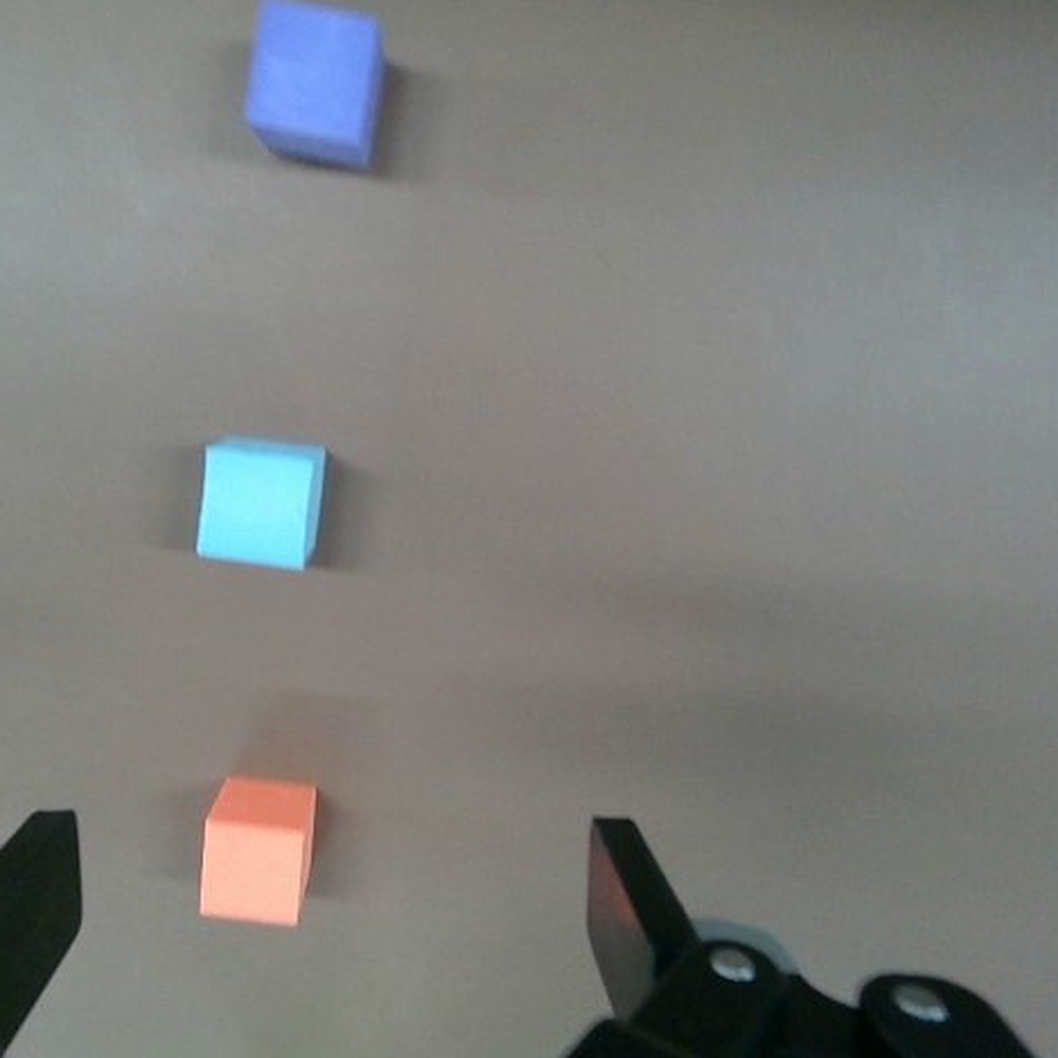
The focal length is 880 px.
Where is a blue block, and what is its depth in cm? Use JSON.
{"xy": [262, 501], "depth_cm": 46.4}
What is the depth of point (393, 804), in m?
0.57
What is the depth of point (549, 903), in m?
0.58
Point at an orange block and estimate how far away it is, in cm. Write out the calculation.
Pixel: (258, 851)
Endpoints: (250, 921), (264, 779)
Size in pixels = √((264 − 250)² + (921 − 779)²) = 143 px
Physical size ≈ 8.4 cm
Depth = focal length × physical size ÷ size in pixels = 880 × 8.4 ÷ 143 = 51.7 cm
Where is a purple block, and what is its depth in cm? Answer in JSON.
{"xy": [312, 82], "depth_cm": 43.5}
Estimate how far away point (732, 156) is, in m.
0.49
